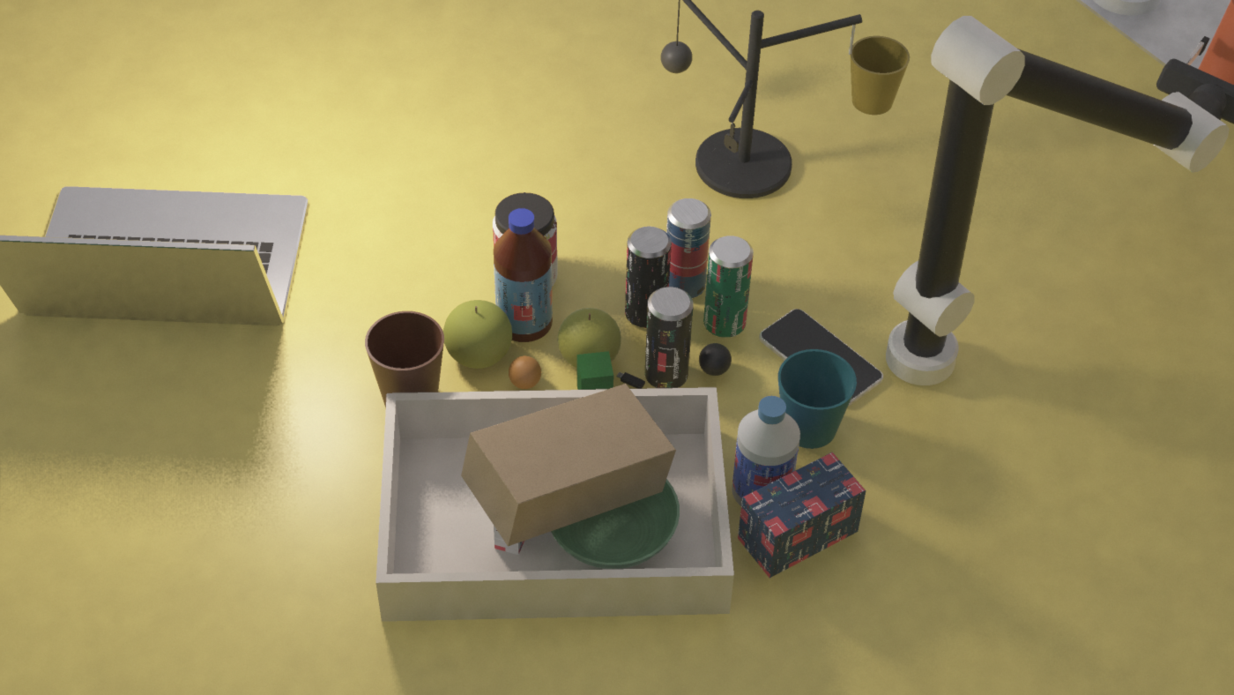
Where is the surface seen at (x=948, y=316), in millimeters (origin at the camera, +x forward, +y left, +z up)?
(2159, -387, 37)

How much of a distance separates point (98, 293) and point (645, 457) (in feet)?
2.34

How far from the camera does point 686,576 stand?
1.97m

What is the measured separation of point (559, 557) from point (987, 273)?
70.1 centimetres

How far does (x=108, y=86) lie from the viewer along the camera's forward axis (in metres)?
2.58

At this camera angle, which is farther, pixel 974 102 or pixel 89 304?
pixel 89 304

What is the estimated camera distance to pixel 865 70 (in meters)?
2.36

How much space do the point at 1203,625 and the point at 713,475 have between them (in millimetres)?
561

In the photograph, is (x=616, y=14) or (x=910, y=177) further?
(x=616, y=14)

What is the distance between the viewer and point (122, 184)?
2450 millimetres

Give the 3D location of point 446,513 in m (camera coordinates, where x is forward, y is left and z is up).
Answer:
(2.105, 0.194, -0.189)

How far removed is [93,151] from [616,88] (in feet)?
2.36

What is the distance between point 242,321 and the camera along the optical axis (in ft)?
7.49

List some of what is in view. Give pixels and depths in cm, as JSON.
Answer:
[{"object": "ball", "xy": [524, 372], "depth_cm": 220.3}, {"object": "can", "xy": [668, 338], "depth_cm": 215.7}]

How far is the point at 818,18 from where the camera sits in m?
2.70

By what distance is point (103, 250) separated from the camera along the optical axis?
2113 millimetres

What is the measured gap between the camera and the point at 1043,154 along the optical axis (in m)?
2.52

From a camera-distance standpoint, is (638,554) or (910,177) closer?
(638,554)
